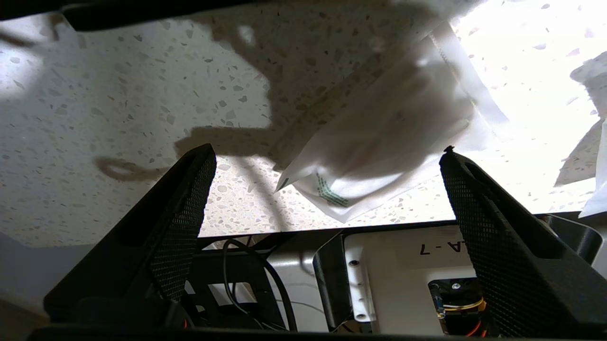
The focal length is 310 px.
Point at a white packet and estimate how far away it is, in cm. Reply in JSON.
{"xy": [427, 109], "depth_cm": 13.0}
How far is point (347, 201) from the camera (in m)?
0.167
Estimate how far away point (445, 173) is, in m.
0.122
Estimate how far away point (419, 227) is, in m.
0.313
